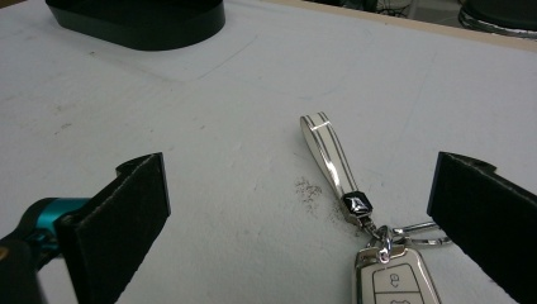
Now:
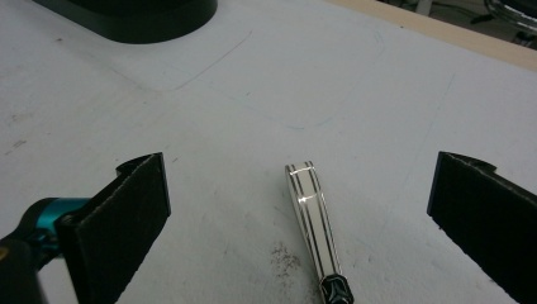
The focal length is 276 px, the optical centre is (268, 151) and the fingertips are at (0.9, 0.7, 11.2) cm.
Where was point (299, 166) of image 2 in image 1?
[313, 115]
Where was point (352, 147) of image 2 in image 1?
[355, 107]
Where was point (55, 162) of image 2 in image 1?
[98, 136]
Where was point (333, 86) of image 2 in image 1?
[333, 68]
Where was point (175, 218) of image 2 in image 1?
[207, 167]
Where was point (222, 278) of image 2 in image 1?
[254, 206]
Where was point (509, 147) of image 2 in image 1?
[491, 99]
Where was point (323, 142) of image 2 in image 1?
[330, 105]
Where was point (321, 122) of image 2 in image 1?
[325, 92]
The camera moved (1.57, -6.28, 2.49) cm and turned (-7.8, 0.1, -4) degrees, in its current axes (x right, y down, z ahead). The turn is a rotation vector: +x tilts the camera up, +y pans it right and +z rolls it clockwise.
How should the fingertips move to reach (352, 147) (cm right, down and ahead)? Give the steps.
Match in image 1: (355, 107)
Lens distortion: small
Without the rotation = (355, 107) rotated by (7.8, -0.1, 4) degrees = (361, 74)
Parallax in y = 74 - 147 = -73 px
Pixels from centre = 74 - 151 = -77 px
Depth = (focal length × move down - pixels from centre × move ahead) / parallax = (276 × (-6.28) - (-77) × 2.49) / (-73) = (-1733.28 - (-191.73)) / (-73) = -1541.55 / (-73) = 21.1 cm
Right of the camera = (x - centre x) × depth / focal length = (352 - 268) × 21.1 / 276 = 6.4 cm
Down from the camera = (y - centre y) × depth / focal length = (147 - 151) × 21.1 / 276 = -0.3 cm
Offset = (right, down, depth) - fingertips = (6.4, -0.3, 21.1) - (0.9, 0.7, 11.2) = (5.5, -1.0, 9.9) cm
Would closing now pinch that exact spot? no
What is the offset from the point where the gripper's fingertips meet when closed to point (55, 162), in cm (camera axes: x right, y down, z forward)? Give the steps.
Match in image 1: (98, 136)
Lens distortion: small
Without the rotation = (98, 136) rotated by (7.8, -0.1, 4) degrees = (97, 86)
Parallax in y = 86 - 162 = -76 px
Pixels from centre = 86 - 151 = -65 px
Depth = (focal length × move down - pixels from centre × move ahead) / parallax = (276 × (-6.28) - (-65) × 2.49) / (-76) = (-1733.28 - (-161.85)) / (-76) = -1571.43 / (-76) = 20.7 cm
Right of the camera ≈ -16.2 cm
Down from the camera ≈ 0.8 cm
Offset = (right, down, depth) - fingertips = (-16.2, 0.8, 20.7) - (0.9, 0.7, 11.2) = (-17.1, 0.1, 9.5) cm
Would closing now pinch that exact spot? no
